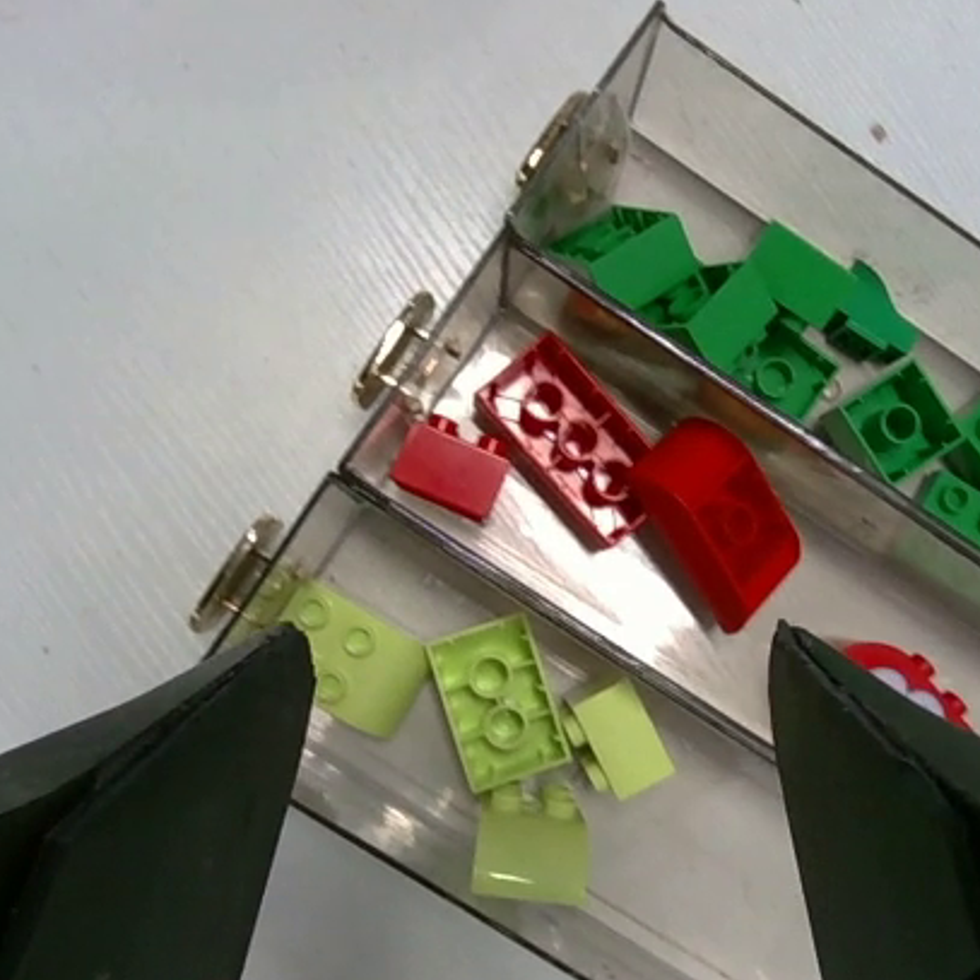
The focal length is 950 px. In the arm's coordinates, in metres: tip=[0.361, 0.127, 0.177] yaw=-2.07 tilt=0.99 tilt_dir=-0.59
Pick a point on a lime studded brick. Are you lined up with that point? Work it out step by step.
Lime studded brick: pixel (499, 709)
Spot straight below the gripper: (498, 643)
Error right in the picture ≈ 0.001 m
Error up in the picture ≈ -0.020 m
Picture right, in the arm's axes = (cos(yaw), sin(yaw)) = (cos(-2.07), sin(-2.07)) = (-0.479, -0.878)
Picture up, in the arm's axes = (-sin(yaw), cos(yaw)) = (0.878, -0.479)
Move = error right × picture right + error up × picture up = 0.001 × (-0.479, -0.878) + (-0.020) × (0.878, -0.479) = (-0.018, 0.009) m
New position = tip + move = (0.361, 0.127) + (-0.018, 0.009) = (0.343, 0.136) m
Length of the move = √((-0.018)² + 0.009²) = 0.02012 m
Lined up (within 0.02 m)? 0.02012 ≥ 0.02, so no
